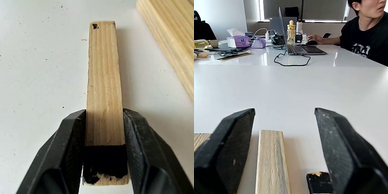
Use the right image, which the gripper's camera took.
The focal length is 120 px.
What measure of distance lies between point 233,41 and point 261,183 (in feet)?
2.896

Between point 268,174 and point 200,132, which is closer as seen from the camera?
point 268,174

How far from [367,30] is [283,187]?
41.45 inches

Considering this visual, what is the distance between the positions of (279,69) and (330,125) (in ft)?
1.307

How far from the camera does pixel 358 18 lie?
2.990ft

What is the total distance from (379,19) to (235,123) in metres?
1.068

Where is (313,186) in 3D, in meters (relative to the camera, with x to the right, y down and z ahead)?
(0.021, 0.085, 0.113)

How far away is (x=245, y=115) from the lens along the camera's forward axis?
3.28 inches

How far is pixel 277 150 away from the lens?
0.443ft

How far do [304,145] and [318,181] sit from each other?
0.052 m

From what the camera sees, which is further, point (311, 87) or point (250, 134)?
point (311, 87)

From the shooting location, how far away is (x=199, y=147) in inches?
2.18

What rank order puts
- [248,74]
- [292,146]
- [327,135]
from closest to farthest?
[327,135], [292,146], [248,74]

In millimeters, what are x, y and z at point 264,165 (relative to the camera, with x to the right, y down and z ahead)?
(-27, 68, 119)

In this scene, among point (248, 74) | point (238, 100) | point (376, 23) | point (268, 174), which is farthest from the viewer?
point (376, 23)

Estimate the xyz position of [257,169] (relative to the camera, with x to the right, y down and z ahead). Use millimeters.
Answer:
(-32, 71, 115)

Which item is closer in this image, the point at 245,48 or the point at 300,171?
the point at 300,171

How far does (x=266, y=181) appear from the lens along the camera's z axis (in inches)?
4.19

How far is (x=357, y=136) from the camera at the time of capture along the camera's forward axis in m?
0.060

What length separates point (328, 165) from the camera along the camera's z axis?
0.238 ft

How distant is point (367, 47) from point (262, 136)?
0.973m

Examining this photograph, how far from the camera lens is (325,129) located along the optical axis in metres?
0.080

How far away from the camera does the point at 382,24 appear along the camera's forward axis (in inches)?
31.50
